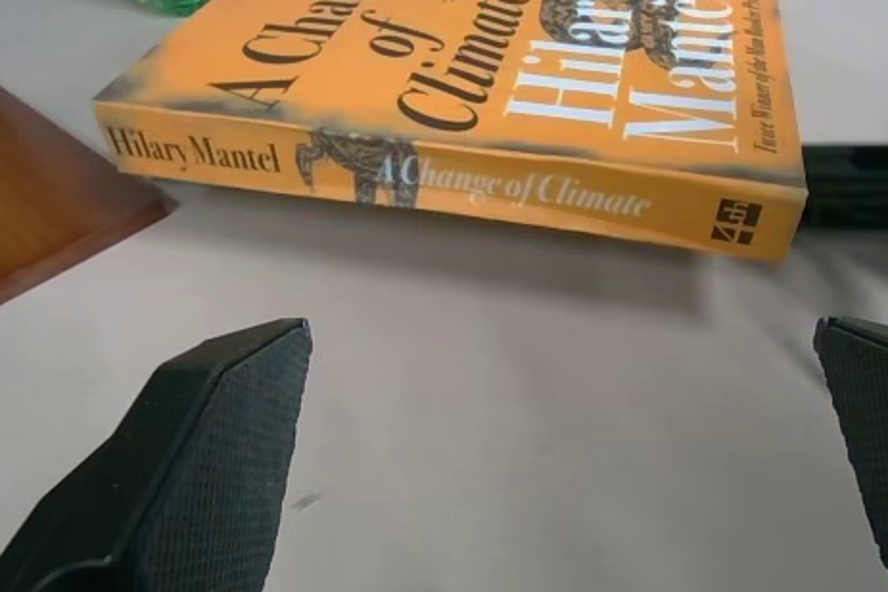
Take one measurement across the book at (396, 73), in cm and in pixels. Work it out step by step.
True size ≈ 23.9 cm
Opposite edges: (162, 42), (795, 127)
Apparent size = √((795 - 162)² + (127 - 42)²) = 639 px
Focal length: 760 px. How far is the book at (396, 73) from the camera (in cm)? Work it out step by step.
Depth = focal length · true size / apparent size = 760 · 23.9 / 639 = 28.4 cm
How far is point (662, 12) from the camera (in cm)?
31.6
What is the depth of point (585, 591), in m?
0.195
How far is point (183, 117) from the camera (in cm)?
25.9
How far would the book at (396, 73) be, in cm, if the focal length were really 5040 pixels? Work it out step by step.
Depth = focal length · true size / apparent size = 5040 · 23.9 / 639 = 188.5 cm
